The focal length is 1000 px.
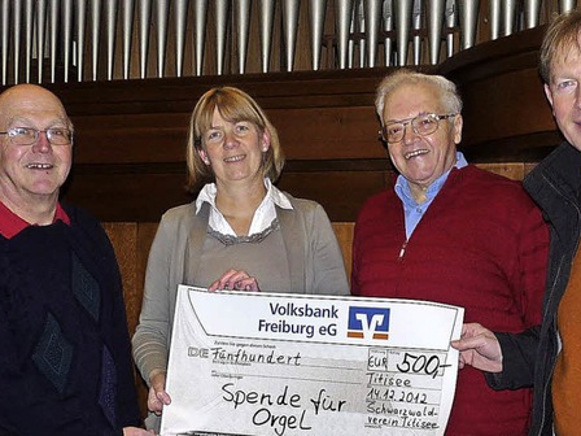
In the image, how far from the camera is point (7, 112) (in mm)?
3405

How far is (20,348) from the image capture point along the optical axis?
311 centimetres

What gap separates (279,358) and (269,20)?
7.96 feet

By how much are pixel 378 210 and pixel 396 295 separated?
14.8 inches

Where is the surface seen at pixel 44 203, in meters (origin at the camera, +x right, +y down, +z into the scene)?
(-0.83, -0.05, 3.38)

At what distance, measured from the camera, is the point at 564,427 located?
8.94ft

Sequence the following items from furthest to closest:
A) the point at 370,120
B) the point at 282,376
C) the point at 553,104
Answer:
1. the point at 370,120
2. the point at 282,376
3. the point at 553,104

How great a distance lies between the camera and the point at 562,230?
2796 mm

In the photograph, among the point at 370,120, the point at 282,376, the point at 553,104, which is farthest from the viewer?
the point at 370,120

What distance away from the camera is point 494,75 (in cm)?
394

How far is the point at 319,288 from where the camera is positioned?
3.44 m

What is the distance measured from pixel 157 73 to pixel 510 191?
9.21ft

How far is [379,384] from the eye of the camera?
10.1ft

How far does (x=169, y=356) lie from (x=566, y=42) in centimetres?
163

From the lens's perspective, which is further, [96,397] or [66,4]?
[66,4]

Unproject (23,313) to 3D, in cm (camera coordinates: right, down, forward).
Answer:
(-83, 30, 313)

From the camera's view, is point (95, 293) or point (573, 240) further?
point (95, 293)

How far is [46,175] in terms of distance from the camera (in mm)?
3355

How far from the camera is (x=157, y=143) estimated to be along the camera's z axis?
5.10 metres

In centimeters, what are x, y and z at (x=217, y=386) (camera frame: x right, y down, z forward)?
(-24, 55, 326)

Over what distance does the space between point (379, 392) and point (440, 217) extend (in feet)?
1.97

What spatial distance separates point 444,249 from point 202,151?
38.0 inches

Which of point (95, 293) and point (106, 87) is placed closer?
point (95, 293)
